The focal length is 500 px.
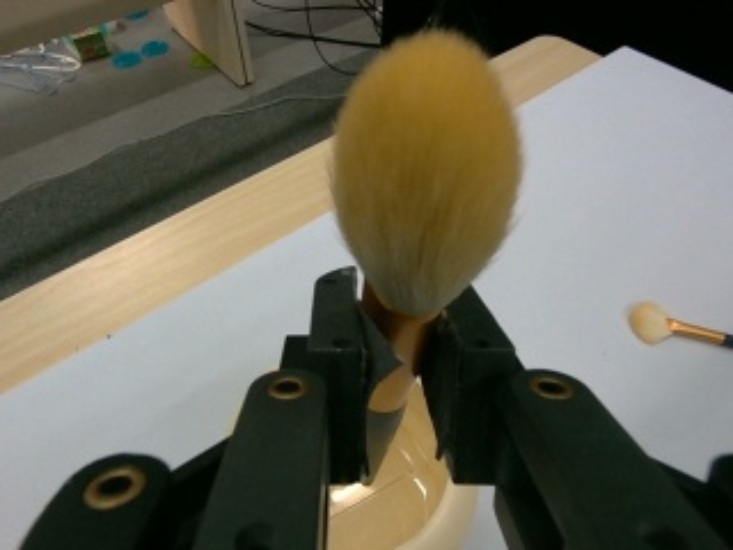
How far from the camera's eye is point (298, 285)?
0.359 meters

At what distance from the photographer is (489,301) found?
0.353 metres

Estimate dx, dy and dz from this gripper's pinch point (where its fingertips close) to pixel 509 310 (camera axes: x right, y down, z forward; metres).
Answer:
(0.094, 0.017, 0.235)

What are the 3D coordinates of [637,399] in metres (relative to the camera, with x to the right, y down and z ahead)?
(0.166, 0.077, 0.309)

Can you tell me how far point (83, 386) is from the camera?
31.0 centimetres

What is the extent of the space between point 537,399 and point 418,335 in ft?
0.087

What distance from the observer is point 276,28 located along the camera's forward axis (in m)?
1.967

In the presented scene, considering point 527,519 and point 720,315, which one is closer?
point 527,519

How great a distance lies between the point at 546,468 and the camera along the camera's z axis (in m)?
0.058

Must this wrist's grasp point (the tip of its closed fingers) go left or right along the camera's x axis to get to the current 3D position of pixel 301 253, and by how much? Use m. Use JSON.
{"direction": "left", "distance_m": 0.055}

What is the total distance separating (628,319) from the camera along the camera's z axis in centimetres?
34.4

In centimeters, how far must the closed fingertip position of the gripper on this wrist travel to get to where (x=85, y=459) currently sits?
25.8

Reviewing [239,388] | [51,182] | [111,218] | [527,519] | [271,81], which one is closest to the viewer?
[527,519]

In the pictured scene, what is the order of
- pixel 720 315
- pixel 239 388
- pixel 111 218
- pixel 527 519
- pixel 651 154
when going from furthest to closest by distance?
pixel 111 218
pixel 651 154
pixel 720 315
pixel 239 388
pixel 527 519

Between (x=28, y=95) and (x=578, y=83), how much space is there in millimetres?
1894

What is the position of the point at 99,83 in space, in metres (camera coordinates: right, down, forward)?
(-0.962, -0.689, 1.743)

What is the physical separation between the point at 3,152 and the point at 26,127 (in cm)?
13.2

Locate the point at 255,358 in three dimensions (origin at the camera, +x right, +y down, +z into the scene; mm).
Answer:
(-73, 55, 323)

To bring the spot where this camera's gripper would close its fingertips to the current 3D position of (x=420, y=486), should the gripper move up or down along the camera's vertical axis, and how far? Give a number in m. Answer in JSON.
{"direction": "down", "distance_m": 0.104}

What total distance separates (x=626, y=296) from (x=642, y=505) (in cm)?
34.2

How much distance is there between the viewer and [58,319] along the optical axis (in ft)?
1.189

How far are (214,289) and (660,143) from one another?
0.412 meters

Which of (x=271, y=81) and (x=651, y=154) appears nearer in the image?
(x=651, y=154)

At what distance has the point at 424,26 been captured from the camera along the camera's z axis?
1.444 m

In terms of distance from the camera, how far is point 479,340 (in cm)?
8.1

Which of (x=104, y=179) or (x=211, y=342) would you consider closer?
(x=211, y=342)

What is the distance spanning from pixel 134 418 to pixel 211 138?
139.4 cm
